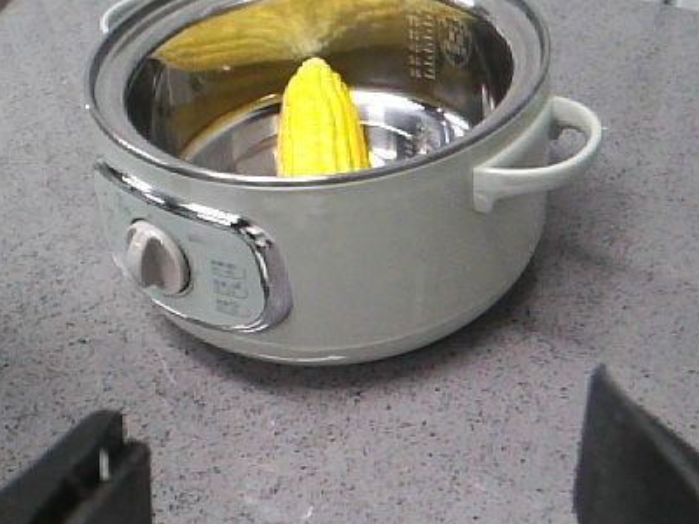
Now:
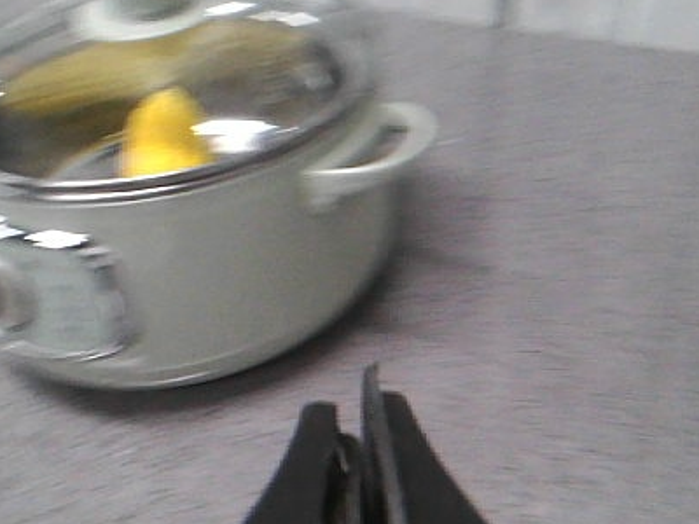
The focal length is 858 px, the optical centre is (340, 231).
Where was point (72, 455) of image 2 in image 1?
[219, 420]
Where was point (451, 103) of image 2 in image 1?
[606, 86]
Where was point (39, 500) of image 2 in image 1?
[188, 462]
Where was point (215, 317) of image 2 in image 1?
[372, 304]
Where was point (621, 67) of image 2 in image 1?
out of view
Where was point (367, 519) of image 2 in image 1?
on the gripper
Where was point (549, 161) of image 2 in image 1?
out of view
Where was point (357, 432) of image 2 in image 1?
on the gripper
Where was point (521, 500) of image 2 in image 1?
out of view
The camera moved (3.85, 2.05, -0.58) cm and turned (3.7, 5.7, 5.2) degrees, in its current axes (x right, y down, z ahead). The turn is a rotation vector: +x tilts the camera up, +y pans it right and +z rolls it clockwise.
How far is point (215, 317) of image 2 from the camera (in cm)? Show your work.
In image 1: (372, 304)
Lens distortion: small
With the camera's turn undone = (372, 304) rotated by (-3.7, -5.7, -5.2) degrees = (296, 361)
Disparity in x = 296 - 215 = 81 px
Pixels from centre = 296 - 340 = -44 px
Depth = (focal length × move right - pixels from centre × move ahead) / disparity = (858 × 3.85 - (-44) × (-0.58)) / 81 = (3303.3 - 25.52) / 81 = 3277.78 / 81 = 40.5 cm
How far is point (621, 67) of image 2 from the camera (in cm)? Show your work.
In image 1: out of view, so can't triangulate
Depth ≈ 71.6 cm
